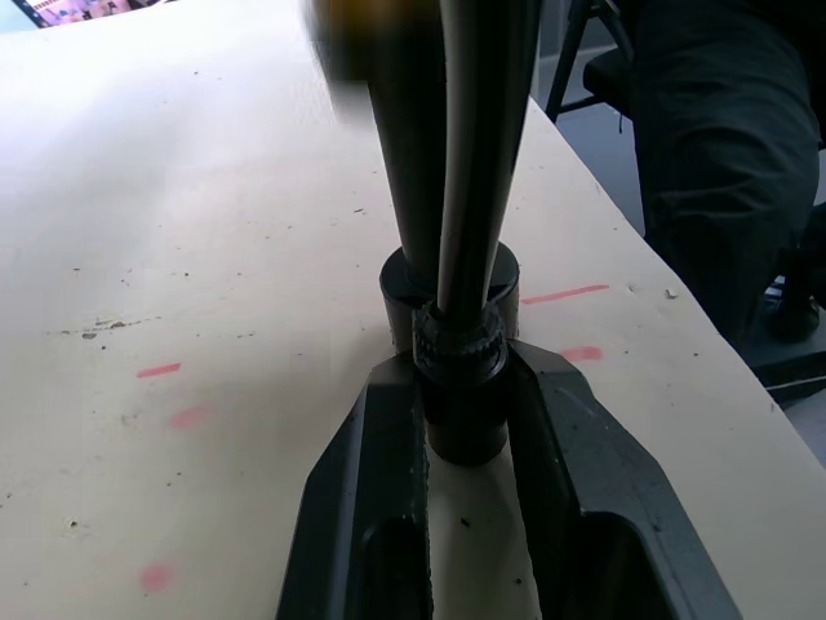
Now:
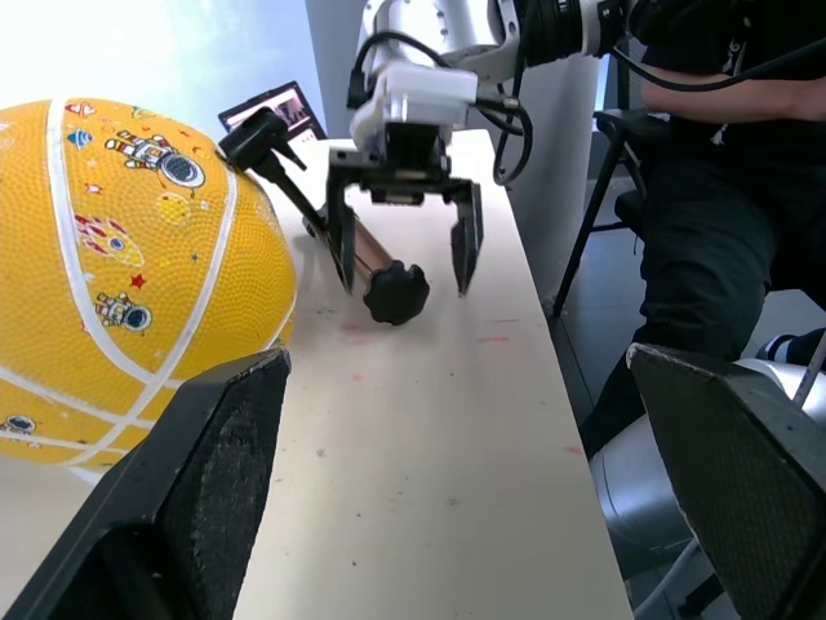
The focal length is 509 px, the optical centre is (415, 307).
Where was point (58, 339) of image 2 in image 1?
out of view
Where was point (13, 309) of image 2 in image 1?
out of view
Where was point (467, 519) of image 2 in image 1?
out of view
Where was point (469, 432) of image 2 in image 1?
out of view
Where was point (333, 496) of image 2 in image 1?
out of view
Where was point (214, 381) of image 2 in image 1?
on the gripper
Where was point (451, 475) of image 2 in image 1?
out of view
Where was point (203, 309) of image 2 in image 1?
out of view
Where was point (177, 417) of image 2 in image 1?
on the gripper
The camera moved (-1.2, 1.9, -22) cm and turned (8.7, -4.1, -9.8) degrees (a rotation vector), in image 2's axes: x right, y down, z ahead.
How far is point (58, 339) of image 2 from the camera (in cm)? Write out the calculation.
In image 1: out of view, so can't triangulate
Estimated depth ≈ 16.4 cm
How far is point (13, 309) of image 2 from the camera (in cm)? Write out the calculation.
In image 1: out of view, so can't triangulate
Estimated depth ≈ 16.0 cm
